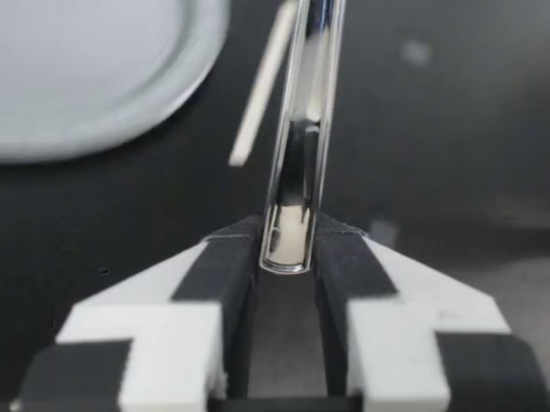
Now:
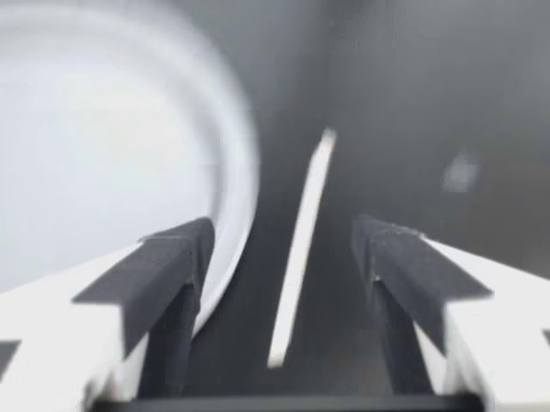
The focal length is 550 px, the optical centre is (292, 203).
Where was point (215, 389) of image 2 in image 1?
[175, 178]
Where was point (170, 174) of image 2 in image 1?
out of view
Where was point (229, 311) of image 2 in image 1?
[197, 113]
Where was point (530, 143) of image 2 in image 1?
[493, 35]
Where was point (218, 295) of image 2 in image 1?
[191, 91]
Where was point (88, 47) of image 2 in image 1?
out of view
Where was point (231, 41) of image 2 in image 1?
out of view
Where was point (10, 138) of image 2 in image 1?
out of view
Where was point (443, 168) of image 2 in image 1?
[413, 36]
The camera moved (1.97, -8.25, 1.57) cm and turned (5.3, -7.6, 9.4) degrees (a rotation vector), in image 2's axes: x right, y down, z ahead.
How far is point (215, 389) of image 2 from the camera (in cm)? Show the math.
Match in image 1: (175, 178)
Lens distortion: small
Without the rotation = (175, 178) rotated by (-5.3, 7.6, -9.4) degrees = (251, 242)
Parallax in y = 242 - 389 = -147 px
Pixels from centre = 242 - 203 = 39 px
Depth = (focal length * move down - pixels from centre * move ahead) / parallax = (550 * (-8.25) - 39 * 1.57) / (-147) = (-4537.5 - 61.23) / (-147) = -4598.73 / (-147) = 31.3 cm
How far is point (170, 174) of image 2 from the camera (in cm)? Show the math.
Match in image 1: out of view, so can't triangulate
Depth by eye: about 35.4 cm
